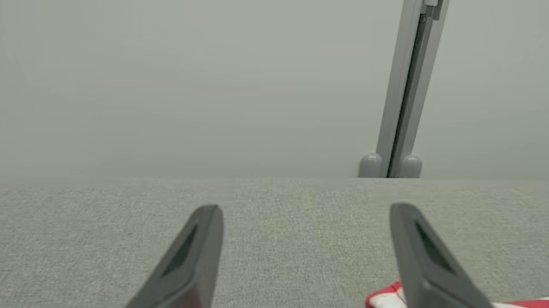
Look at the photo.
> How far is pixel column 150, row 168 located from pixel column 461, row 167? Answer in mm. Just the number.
566
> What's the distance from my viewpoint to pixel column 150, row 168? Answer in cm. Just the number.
75.1
